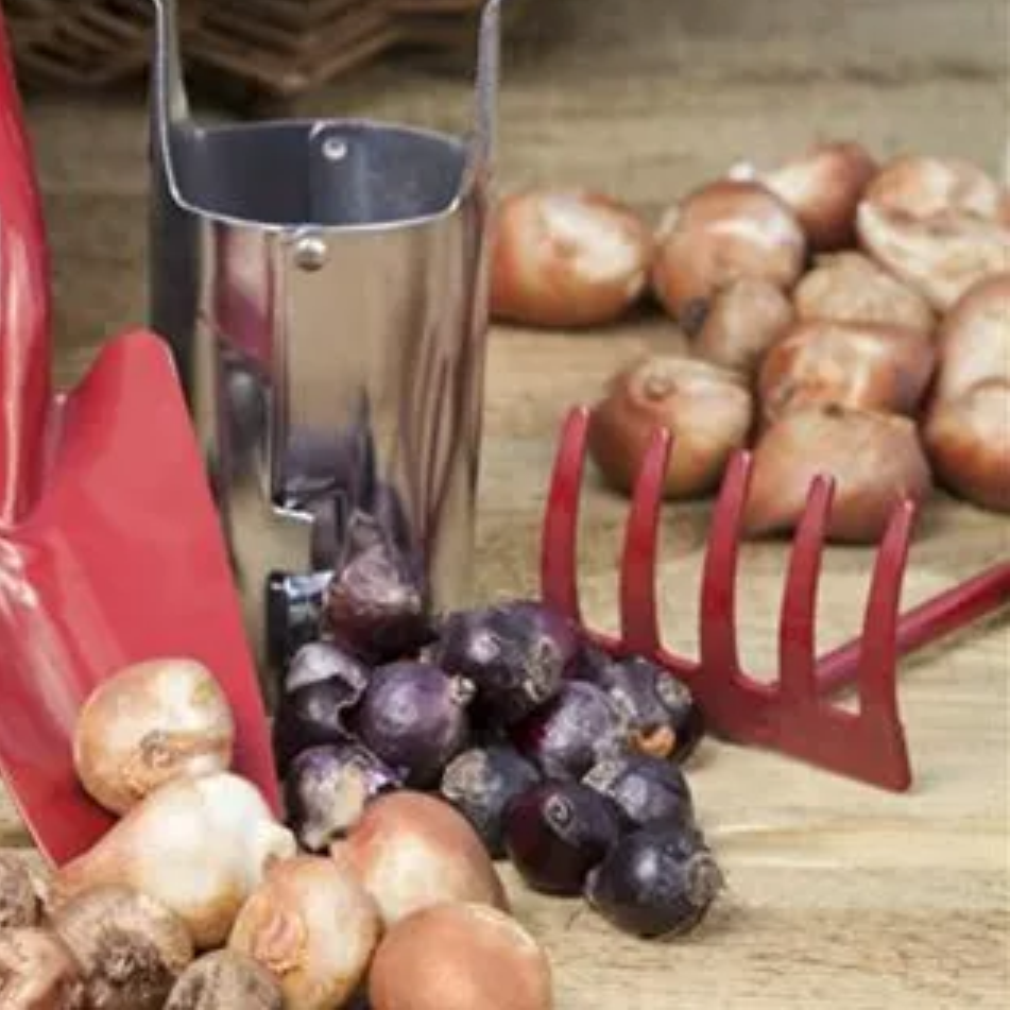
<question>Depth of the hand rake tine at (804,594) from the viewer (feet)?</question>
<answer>4.1</answer>
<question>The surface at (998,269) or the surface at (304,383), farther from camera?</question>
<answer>surface at (998,269)</answer>
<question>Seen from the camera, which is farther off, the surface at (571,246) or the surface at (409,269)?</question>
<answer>surface at (571,246)</answer>
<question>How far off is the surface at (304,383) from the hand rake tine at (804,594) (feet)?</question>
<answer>0.4</answer>
